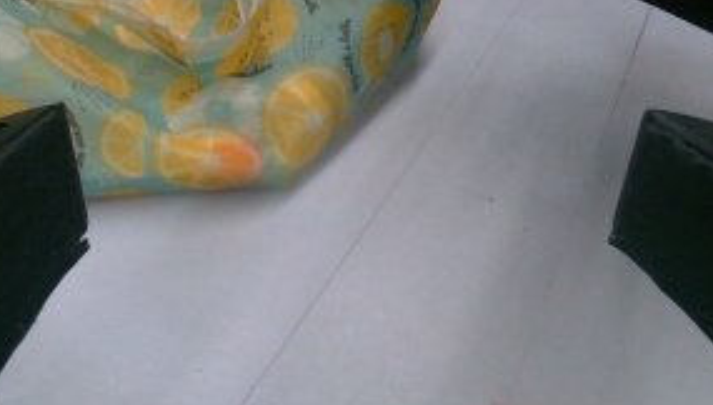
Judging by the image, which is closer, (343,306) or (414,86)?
(343,306)

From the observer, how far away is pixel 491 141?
13.04 inches

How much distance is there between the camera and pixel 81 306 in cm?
21.3

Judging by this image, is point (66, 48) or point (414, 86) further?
point (414, 86)

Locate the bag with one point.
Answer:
[183,36]

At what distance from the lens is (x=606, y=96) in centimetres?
38.7

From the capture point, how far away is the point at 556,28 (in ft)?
1.38

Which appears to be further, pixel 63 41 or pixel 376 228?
pixel 376 228

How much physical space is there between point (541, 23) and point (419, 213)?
225mm

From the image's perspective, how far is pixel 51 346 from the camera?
0.663 ft

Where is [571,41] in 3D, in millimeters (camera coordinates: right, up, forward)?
(162, 122, 417)

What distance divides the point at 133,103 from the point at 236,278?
0.09 m

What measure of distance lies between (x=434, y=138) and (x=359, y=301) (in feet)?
0.38

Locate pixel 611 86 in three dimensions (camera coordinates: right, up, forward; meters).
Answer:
(0.180, 0.083, 0.396)

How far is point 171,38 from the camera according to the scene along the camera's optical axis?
237 millimetres

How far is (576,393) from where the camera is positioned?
0.25m

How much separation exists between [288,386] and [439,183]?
0.14 metres

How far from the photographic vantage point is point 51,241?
73mm
